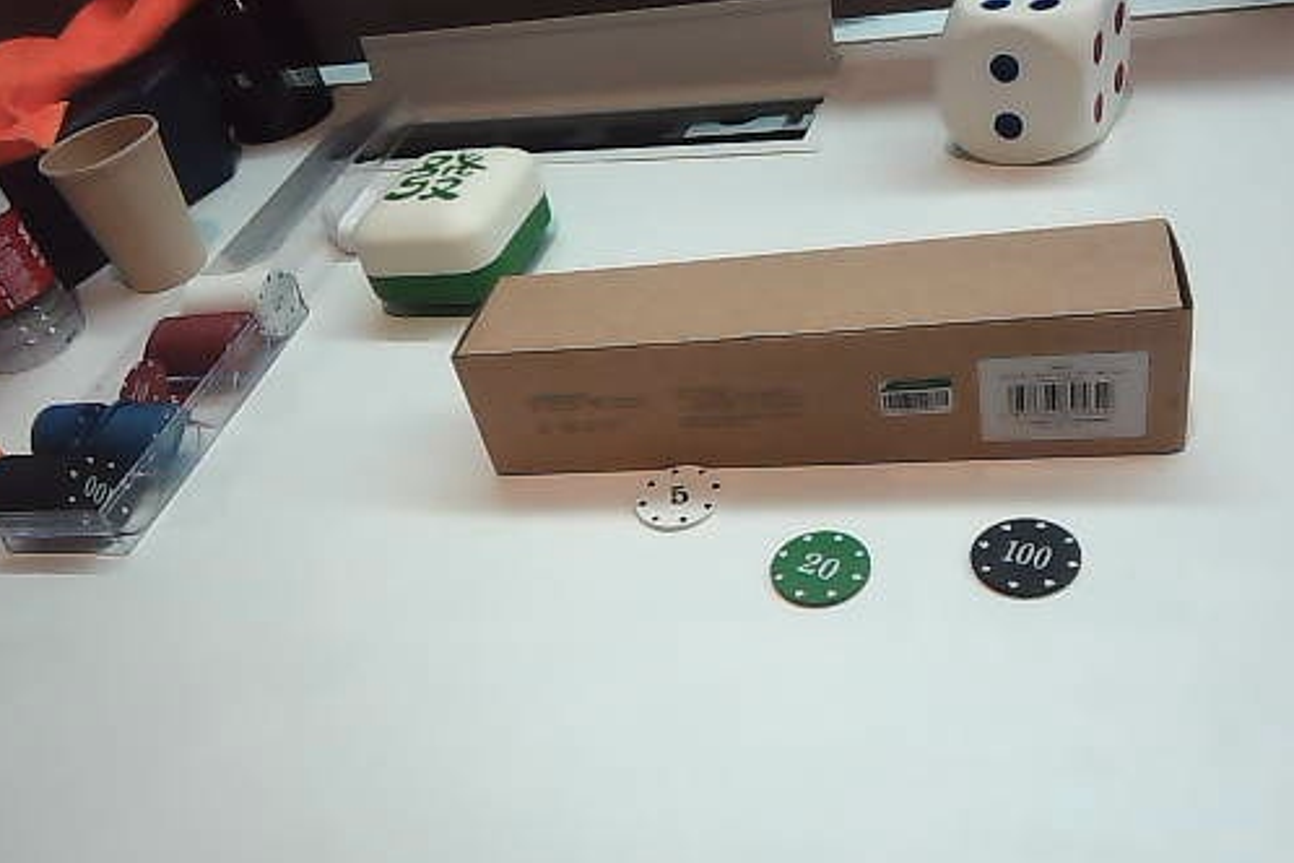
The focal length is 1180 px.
Treating the image as a 2D array with row 0 at the bottom, is the white chip seen at x=674, y=500 in a higher-numbered row than the large die seen at x=1038, y=40?
No.
If y grows downward from the top of the photo, does the large die seen at x=1038, y=40 have a smaller y than the white chip seen at x=674, y=500?
Yes.
If someone meant to list the white chip seen at x=674, y=500 and the large die seen at x=1038, y=40 from right to left but mistakenly went left to right, which would they name first, the large die seen at x=1038, y=40 or the white chip seen at x=674, y=500?
The white chip.
If the large die seen at x=1038, y=40 tows the white chip seen at x=674, y=500 behind it, which way is the pair heading in the image, right or left?
Right.
